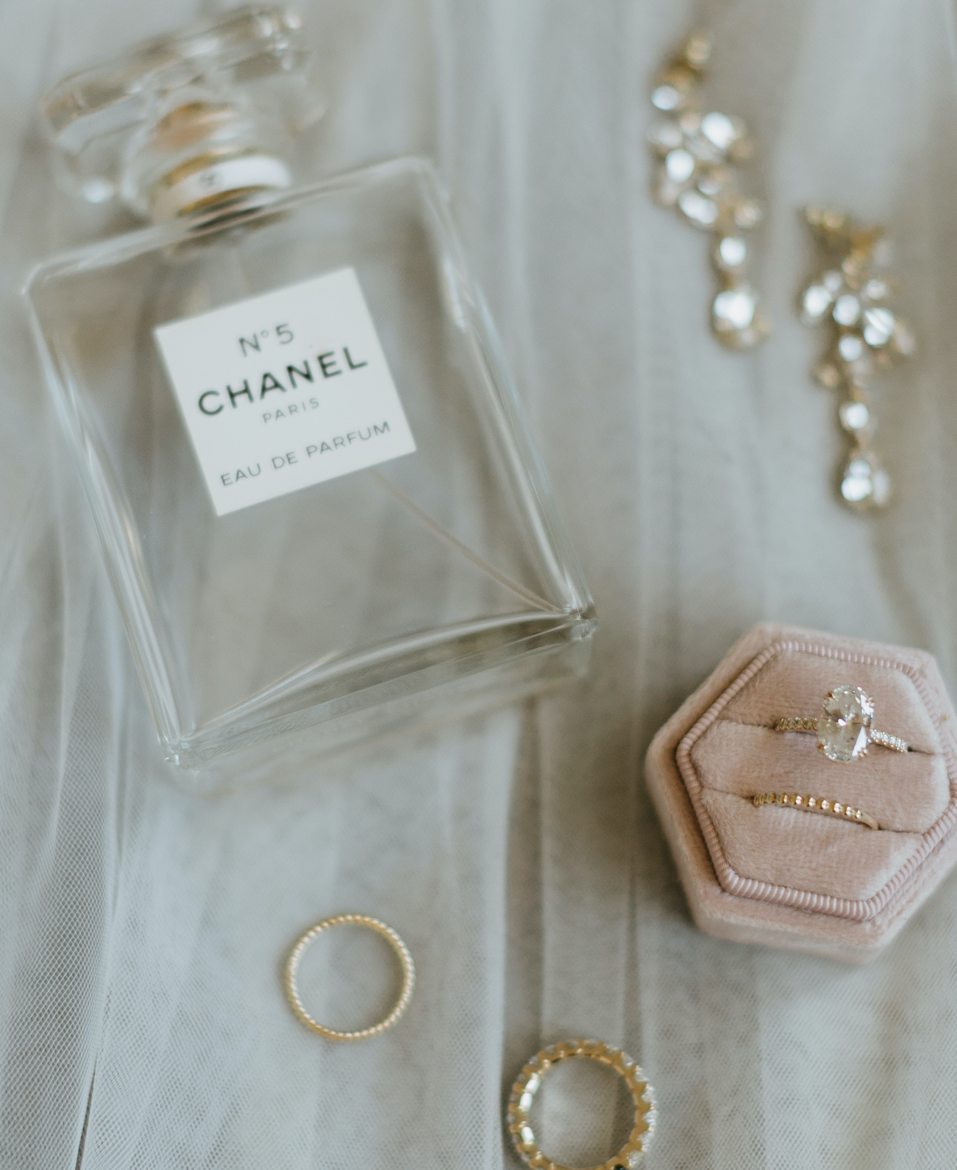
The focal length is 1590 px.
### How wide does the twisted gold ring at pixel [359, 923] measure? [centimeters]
1.9 centimeters

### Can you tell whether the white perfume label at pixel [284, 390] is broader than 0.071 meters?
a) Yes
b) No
b

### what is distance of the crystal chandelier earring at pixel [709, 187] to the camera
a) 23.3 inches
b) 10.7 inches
b

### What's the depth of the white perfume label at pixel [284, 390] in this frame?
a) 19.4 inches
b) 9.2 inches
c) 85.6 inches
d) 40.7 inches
b

